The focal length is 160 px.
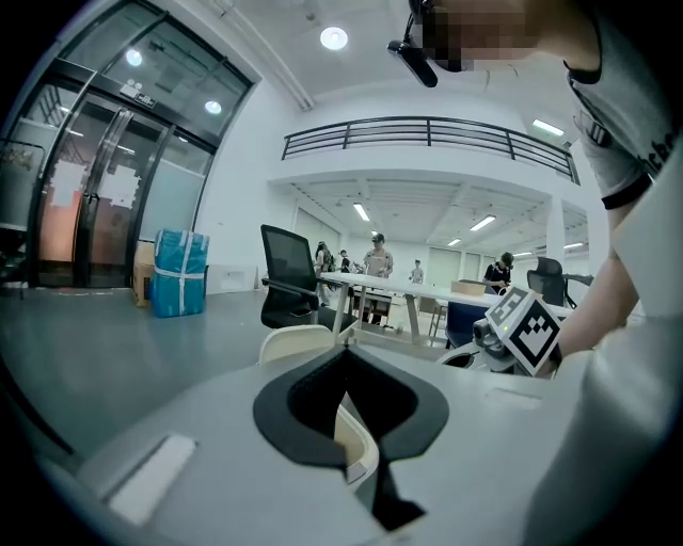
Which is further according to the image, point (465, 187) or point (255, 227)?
point (255, 227)

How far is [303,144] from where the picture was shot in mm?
2838

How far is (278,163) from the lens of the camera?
2834 millimetres

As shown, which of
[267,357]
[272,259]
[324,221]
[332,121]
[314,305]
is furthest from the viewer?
[324,221]

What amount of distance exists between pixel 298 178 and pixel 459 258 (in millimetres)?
5504

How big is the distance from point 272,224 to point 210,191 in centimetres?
147.2

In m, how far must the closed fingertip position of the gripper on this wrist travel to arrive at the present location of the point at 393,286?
0.44

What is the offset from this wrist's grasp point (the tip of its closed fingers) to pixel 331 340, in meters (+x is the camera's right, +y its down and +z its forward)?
(-0.042, 0.135, 0.291)

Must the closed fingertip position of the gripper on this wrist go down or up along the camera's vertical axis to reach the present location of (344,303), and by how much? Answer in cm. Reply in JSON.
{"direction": "down", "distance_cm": 9.9}

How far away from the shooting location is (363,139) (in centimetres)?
242.5

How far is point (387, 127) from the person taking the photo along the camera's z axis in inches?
88.77

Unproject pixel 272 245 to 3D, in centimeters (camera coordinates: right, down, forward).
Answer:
(-43.5, -14.1, 92.7)

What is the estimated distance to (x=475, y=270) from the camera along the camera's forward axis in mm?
4899

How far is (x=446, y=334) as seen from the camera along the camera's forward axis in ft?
3.18

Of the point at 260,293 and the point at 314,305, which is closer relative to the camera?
the point at 314,305

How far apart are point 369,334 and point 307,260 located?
728mm

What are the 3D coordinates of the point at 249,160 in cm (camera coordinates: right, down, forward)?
(-177.1, -202.3, 241.3)

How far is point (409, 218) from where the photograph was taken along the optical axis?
4483mm

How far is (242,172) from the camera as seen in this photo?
2.38 metres

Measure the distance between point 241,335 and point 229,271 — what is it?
1.64m

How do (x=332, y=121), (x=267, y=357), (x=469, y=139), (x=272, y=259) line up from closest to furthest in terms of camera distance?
(x=267, y=357) < (x=272, y=259) < (x=469, y=139) < (x=332, y=121)

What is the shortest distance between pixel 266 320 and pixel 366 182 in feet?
9.83

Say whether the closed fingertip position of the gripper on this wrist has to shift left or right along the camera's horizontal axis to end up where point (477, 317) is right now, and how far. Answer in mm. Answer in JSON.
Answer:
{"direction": "right", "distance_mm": 921}

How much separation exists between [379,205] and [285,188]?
2.40m

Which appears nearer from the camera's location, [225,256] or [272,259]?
[272,259]

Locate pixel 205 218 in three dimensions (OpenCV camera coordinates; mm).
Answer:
(-2157, -792, 1989)

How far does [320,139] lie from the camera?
8.916 ft
